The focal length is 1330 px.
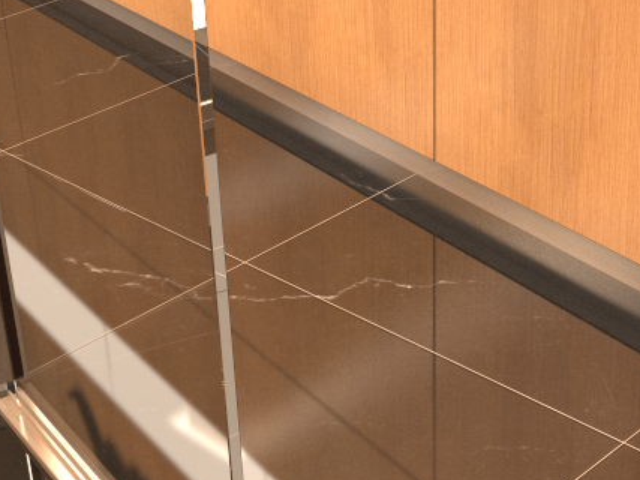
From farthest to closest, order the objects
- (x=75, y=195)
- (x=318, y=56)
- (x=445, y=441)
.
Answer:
(x=318, y=56)
(x=445, y=441)
(x=75, y=195)

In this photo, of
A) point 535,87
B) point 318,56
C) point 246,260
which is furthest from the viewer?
point 318,56

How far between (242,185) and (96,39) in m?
1.73

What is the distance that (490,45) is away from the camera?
118 inches

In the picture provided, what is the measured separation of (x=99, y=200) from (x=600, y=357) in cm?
123

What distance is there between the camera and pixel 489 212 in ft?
10.8

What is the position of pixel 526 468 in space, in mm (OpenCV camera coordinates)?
(362, 405, 2434)

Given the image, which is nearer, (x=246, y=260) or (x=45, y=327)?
(x=45, y=327)

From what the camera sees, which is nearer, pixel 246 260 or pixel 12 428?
pixel 12 428

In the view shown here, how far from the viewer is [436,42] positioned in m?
3.16

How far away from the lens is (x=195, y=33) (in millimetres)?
1521

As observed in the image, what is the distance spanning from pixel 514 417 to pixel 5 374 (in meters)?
0.99

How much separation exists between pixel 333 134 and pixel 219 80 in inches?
22.2

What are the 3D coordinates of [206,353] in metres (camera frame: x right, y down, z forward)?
(-0.15, 0.15, 1.77)

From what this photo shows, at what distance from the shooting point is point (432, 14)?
10.3ft

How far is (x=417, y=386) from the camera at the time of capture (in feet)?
8.74

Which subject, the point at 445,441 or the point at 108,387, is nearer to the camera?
the point at 108,387

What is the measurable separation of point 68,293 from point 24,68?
0.39 metres

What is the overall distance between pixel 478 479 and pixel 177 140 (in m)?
1.05

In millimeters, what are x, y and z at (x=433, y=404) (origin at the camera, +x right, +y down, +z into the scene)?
(215, 315, 2611)

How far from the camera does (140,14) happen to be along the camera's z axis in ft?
5.31

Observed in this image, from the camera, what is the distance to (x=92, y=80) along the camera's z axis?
1.81 meters

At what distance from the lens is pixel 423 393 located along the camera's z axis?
2642mm
